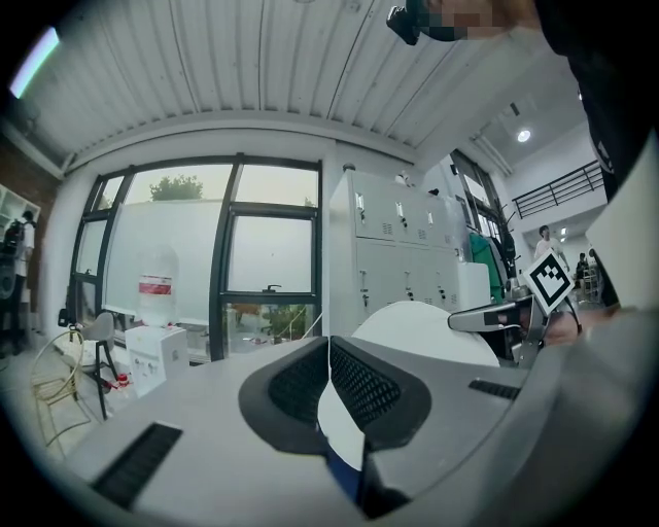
1. camera to the spot at [316, 294] distance pls
Answer in a sentence.
The estimated depth of the spot at [316, 294] from the camera is 1.45 m.
2. Who's farther from the camera here, the spot at [265, 324] or the spot at [315, 202]? Answer in a sentence.
Between the spot at [265, 324] and the spot at [315, 202], the one lying at greater depth is the spot at [315, 202].
3. What's the distance to the spot at [426, 148] from the camera position? Answer in a sentence.
The range from the camera to the spot at [426, 148] is 1.60 m.
4. Say the depth of the spot at [261, 321]. Answer in a sentence.
The spot at [261, 321] has a depth from the camera of 1.37 m.
5. camera to the spot at [397, 285] distance pls
Answer in a sentence.
The camera is separated from the spot at [397, 285] by 0.85 m.
6. Please report the distance between the lens and the spot at [252, 280]. Answer in a sentence.
Judging by eye, the spot at [252, 280] is 1.36 m from the camera.
